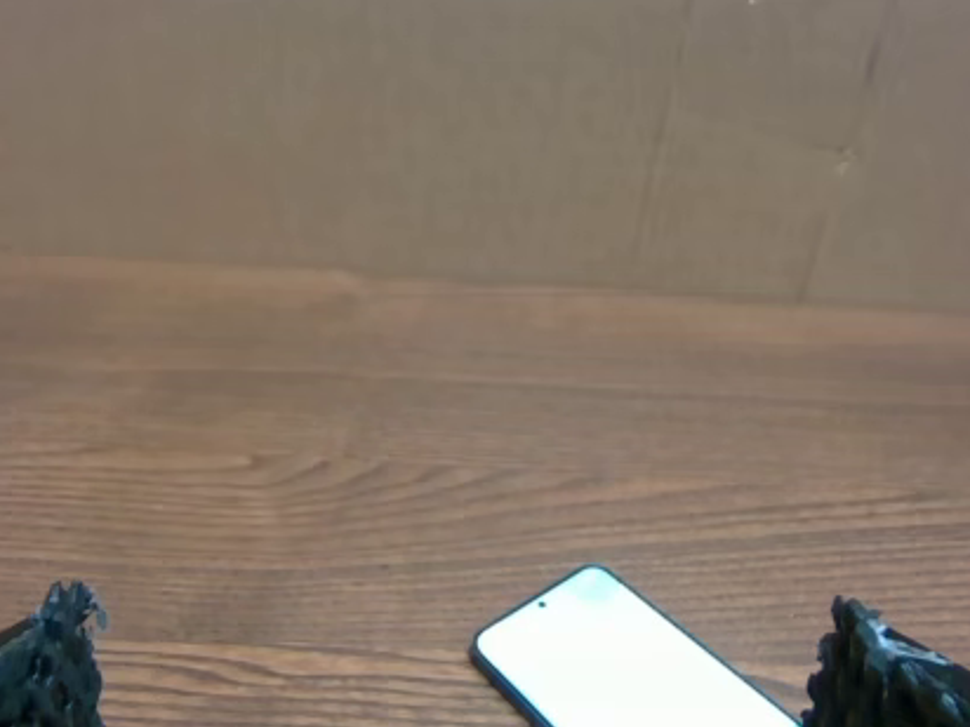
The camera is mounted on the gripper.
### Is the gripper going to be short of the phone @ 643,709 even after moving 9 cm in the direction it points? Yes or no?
Yes

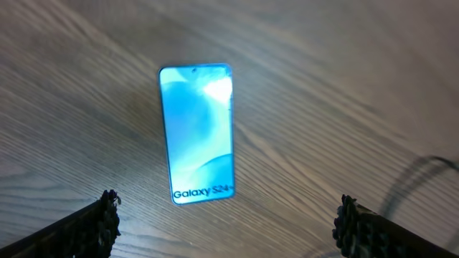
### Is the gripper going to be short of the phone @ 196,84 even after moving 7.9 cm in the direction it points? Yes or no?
Yes

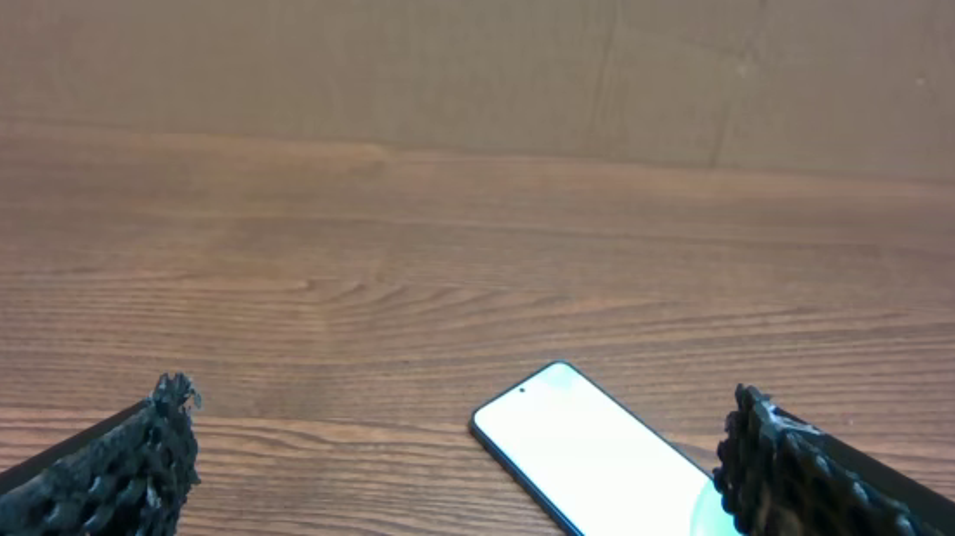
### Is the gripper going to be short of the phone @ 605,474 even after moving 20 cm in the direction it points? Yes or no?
No

